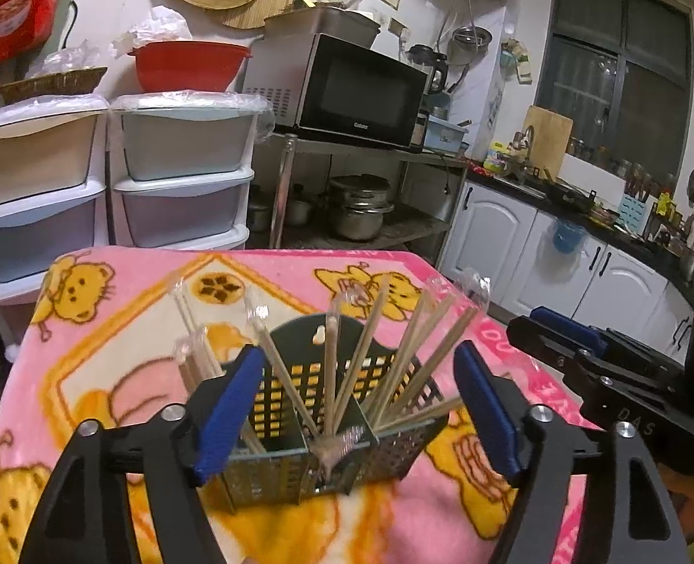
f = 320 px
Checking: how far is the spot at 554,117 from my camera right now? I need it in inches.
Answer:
59.8 inches.
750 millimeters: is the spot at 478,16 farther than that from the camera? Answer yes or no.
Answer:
Yes.
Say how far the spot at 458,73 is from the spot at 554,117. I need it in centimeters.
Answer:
68.5 centimeters.
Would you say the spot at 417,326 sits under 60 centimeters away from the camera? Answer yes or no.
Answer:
Yes.
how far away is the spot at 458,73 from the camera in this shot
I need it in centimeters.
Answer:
156.2 centimeters.
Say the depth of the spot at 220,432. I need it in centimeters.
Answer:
8.0 centimeters.
